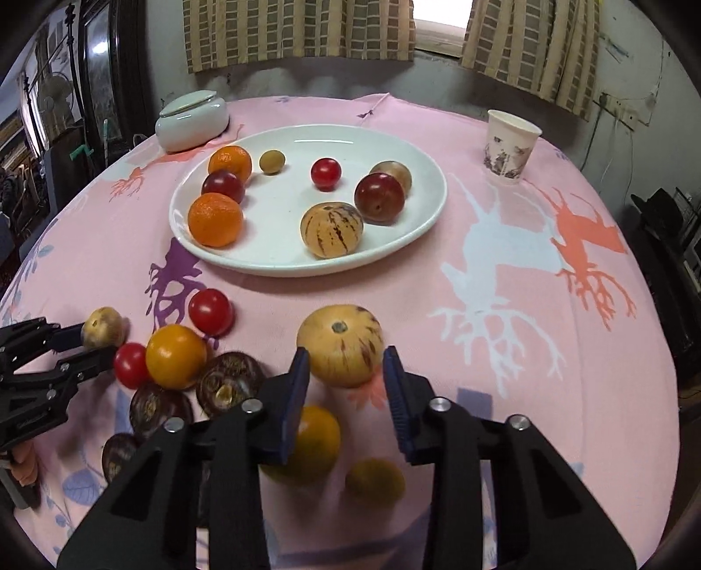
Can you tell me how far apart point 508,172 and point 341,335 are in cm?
29.5

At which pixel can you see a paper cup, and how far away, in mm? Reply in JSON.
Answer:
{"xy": [511, 147], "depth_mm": 241}

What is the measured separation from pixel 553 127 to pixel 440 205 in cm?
95.2

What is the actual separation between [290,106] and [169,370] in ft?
1.66

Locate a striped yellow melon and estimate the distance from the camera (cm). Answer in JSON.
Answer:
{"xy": [340, 344], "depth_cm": 12.7}

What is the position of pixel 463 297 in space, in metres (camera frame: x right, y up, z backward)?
(0.082, -0.008, -0.178)

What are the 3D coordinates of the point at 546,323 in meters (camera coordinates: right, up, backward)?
(0.147, -0.027, -0.158)

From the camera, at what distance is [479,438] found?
0.06 m

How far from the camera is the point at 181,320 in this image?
16.1 centimetres

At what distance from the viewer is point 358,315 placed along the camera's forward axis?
0.14 metres

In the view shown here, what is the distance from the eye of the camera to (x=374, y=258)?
163mm

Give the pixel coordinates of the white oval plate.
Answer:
(412, 228)

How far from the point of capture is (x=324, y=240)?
6.49 inches

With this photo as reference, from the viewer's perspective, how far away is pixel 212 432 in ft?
0.22

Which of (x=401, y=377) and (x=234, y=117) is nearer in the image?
(x=401, y=377)

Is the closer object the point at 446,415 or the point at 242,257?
the point at 446,415

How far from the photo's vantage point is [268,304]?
6.83 inches

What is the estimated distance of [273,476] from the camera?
0.09 m

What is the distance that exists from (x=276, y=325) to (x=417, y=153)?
22.4 centimetres

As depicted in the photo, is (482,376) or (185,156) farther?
(185,156)
